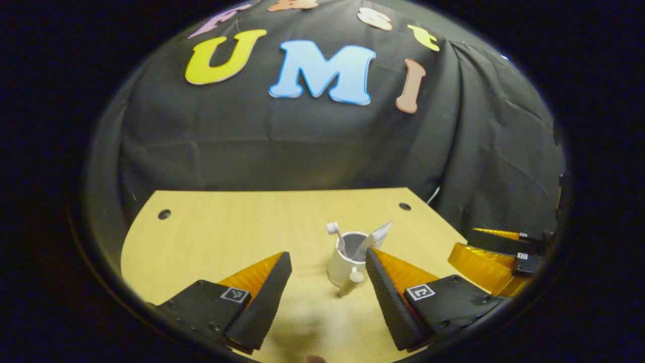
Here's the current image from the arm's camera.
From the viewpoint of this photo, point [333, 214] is 51 cm away.
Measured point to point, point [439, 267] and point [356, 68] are 82 cm apart.
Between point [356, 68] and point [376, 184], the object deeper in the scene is point [376, 184].
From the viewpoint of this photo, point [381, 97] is 55 cm away.
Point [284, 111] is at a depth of 50 cm.
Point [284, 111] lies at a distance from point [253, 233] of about 46 cm.
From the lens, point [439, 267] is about 32 cm away.
